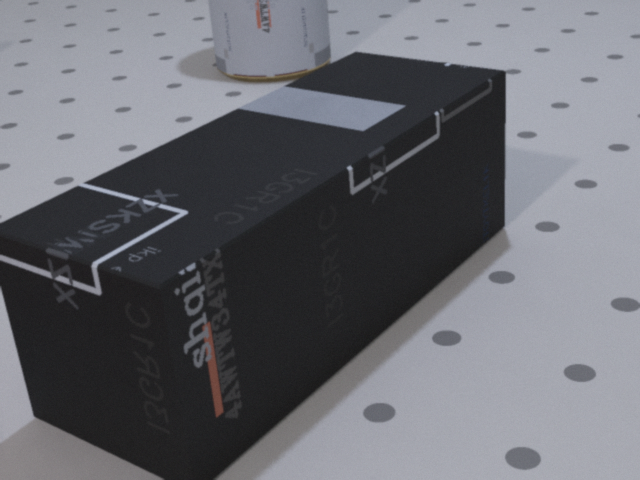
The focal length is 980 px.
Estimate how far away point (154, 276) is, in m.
0.248
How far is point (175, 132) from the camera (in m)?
0.539
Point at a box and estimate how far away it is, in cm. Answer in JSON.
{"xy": [251, 257], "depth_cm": 27.1}
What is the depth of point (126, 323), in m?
0.259
